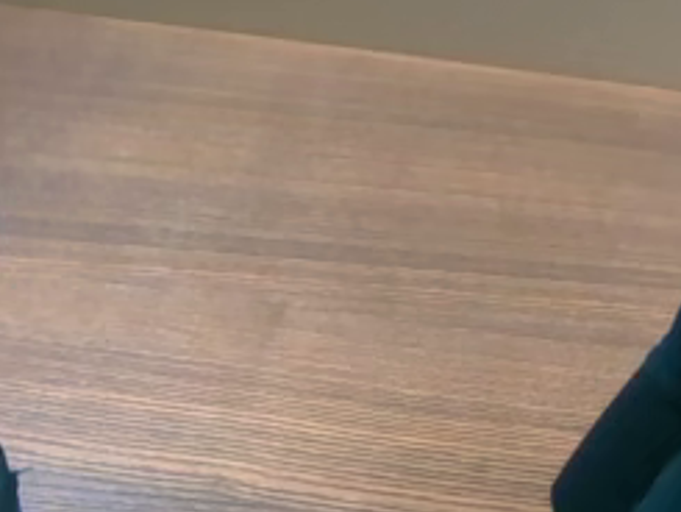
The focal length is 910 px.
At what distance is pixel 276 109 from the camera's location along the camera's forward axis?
538mm

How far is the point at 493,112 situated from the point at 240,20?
0.636 feet

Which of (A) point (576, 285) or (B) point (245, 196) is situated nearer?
(A) point (576, 285)

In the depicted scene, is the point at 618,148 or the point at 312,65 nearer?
the point at 618,148

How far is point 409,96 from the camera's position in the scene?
56.1 centimetres

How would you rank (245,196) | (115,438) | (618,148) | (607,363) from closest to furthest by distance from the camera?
(115,438) < (607,363) < (245,196) < (618,148)

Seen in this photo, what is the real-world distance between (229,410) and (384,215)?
5.71 inches

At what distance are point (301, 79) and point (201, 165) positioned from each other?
12.2 centimetres

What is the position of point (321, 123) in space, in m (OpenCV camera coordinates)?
(-0.010, -0.077, 0.528)

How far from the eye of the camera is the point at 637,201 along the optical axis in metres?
0.473

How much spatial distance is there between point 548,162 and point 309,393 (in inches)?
8.84

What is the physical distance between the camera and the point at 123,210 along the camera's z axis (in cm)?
44.6

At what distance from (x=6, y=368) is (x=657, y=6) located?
1.437 feet

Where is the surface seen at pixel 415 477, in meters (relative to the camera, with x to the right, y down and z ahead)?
(0.027, 0.076, 0.320)

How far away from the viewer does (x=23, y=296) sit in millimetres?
392

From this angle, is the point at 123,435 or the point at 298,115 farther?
the point at 298,115

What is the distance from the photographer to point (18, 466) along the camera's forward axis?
12.66 inches

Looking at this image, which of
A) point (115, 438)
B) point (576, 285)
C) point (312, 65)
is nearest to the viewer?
point (115, 438)

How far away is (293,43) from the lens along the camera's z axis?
62.0 cm

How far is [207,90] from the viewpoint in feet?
1.816

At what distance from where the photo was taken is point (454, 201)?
465mm

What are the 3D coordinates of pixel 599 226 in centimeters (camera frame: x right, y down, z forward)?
(13.3, -1.5, 45.1)

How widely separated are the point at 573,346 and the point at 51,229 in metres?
0.240
